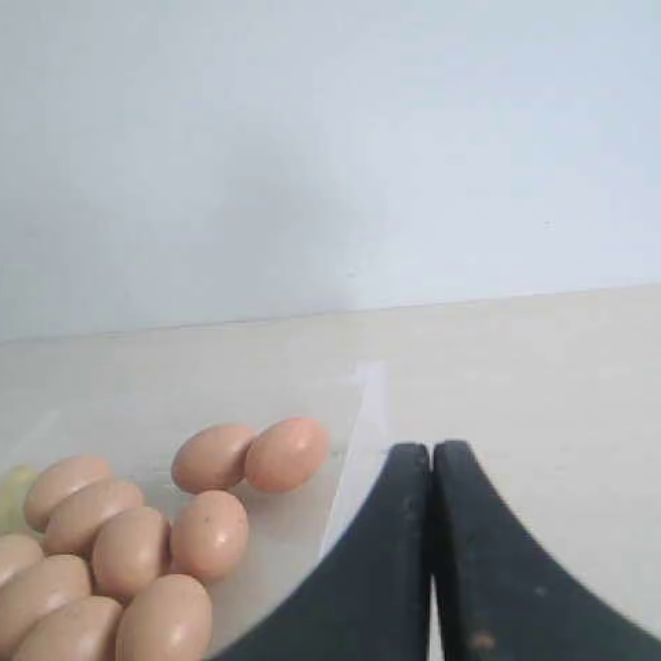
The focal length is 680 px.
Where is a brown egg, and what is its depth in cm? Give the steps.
Location: (210, 530)
Opposite edges: (176, 518), (243, 551)
Size in the image = √((243 - 176)² + (551 - 518)²) = 75 px
Physical size ≈ 4.1 cm
Distance = focal length · physical size / size in the image = 680 · 4.1 / 75 = 37.2 cm
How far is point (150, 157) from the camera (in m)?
0.648
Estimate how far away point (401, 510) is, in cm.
9.2
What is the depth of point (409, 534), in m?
0.086
